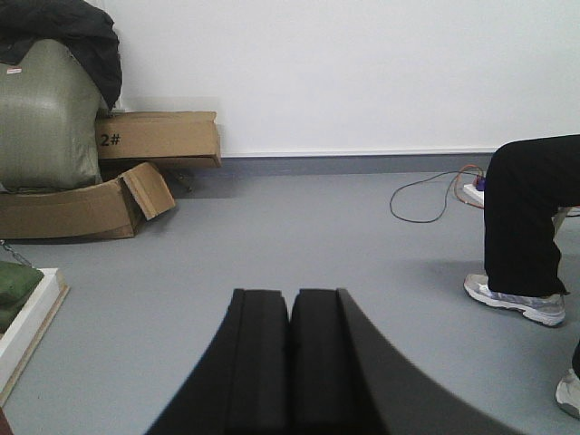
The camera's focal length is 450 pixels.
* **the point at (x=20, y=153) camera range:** 5.1 ft
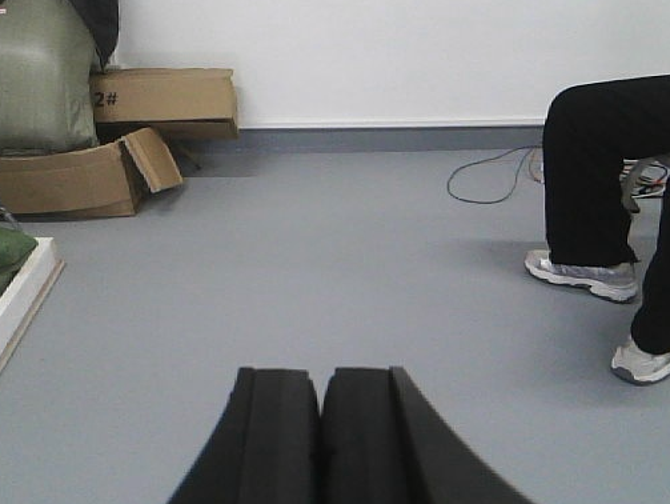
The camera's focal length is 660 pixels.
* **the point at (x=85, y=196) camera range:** 6.9 ft
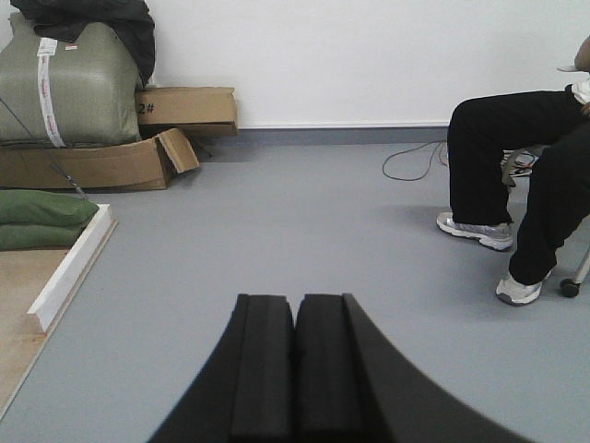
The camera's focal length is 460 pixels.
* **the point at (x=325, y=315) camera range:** 0.4 ft
